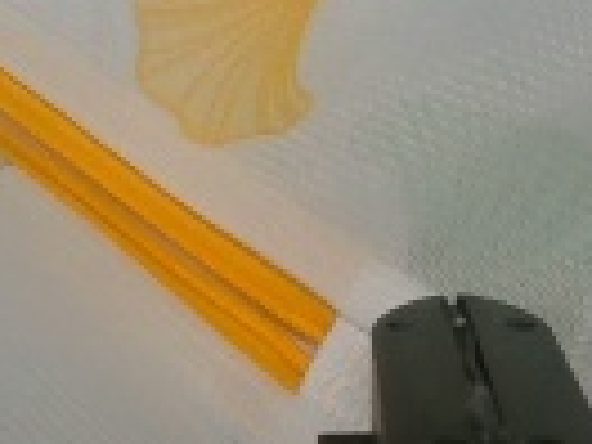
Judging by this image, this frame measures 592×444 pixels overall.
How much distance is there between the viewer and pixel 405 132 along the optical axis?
110 millimetres

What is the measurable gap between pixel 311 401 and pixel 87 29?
7.7cm

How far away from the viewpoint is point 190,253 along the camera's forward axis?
0.12 m

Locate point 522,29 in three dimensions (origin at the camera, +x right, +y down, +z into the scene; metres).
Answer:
(0.029, -0.024, 0.124)

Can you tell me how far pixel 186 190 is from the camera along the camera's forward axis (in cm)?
12.3

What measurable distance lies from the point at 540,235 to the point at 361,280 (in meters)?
0.02

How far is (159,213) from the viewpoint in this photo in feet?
0.40

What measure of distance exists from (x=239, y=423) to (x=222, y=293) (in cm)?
1.6

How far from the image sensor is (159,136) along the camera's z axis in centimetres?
13.0

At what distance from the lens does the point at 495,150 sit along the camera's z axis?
11.0cm

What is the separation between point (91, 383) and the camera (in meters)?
0.11

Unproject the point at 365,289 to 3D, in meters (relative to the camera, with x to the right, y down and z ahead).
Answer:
(0.008, 0.007, 0.103)

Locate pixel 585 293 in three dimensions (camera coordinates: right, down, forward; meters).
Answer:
(0.029, 0.007, 0.096)

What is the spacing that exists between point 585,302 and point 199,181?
5.1cm

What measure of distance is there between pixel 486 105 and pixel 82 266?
0.177 feet

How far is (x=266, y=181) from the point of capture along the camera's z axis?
118mm

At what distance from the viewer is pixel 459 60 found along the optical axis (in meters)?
0.12

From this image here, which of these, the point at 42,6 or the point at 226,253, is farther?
the point at 42,6

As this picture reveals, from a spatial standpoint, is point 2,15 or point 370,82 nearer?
point 370,82

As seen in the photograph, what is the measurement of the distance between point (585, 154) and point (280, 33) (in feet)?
0.14

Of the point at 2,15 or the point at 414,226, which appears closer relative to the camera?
the point at 414,226
